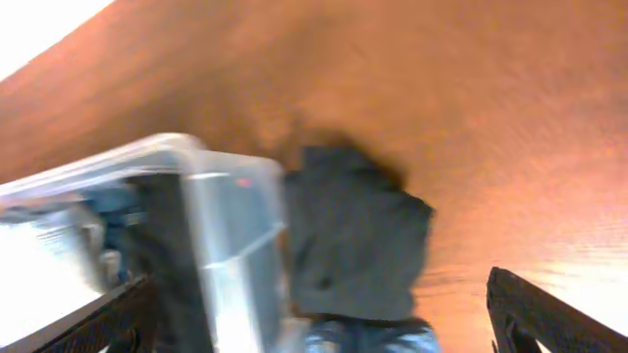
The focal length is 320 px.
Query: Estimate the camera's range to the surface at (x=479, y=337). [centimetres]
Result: Approximately 26.4 centimetres.
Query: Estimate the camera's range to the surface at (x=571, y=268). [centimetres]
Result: Approximately 23.5 centimetres.
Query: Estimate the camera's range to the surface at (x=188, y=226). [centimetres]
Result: Approximately 27.0 centimetres.
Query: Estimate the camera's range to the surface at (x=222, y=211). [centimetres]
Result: Approximately 22.7 centimetres.
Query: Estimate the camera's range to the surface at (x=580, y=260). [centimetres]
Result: Approximately 23.3 centimetres.
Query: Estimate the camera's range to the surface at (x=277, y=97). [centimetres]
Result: Approximately 32.5 centimetres.
